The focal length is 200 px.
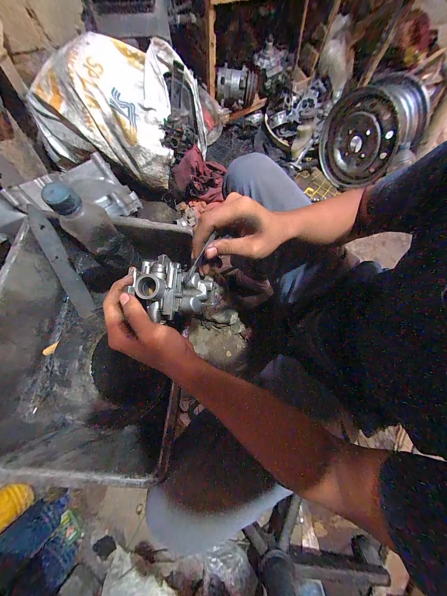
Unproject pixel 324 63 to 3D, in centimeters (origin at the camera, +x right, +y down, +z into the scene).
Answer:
(48.3, -112.0, 94.0)

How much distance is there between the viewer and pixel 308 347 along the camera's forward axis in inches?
18.58

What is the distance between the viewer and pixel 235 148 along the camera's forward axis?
3.379 feet

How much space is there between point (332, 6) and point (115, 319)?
4.983ft

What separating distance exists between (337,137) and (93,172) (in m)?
0.97

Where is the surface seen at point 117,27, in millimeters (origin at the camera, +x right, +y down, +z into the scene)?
(-406, -1034, 754)

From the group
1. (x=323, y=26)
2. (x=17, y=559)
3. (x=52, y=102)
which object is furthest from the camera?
(x=323, y=26)

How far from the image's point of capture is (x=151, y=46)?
655mm

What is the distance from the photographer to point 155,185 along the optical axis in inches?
33.13

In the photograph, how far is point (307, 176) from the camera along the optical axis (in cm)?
100.1

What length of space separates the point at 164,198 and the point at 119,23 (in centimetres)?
63.0

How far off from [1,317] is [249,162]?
52.1cm

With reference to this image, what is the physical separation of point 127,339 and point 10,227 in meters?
0.48

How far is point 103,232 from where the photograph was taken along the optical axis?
0.36 m

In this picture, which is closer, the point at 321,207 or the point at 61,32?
the point at 321,207

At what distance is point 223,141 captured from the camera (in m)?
0.99

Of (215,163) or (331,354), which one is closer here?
(331,354)

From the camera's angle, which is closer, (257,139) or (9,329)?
(9,329)

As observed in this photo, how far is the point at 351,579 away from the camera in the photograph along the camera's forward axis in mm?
551

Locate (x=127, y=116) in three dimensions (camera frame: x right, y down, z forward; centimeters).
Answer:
(-33.4, -63.0, 68.3)

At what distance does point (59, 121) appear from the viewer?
0.71 metres

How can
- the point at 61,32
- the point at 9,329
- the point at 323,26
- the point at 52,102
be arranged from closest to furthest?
1. the point at 9,329
2. the point at 52,102
3. the point at 61,32
4. the point at 323,26

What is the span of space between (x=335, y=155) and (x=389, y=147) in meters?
0.20
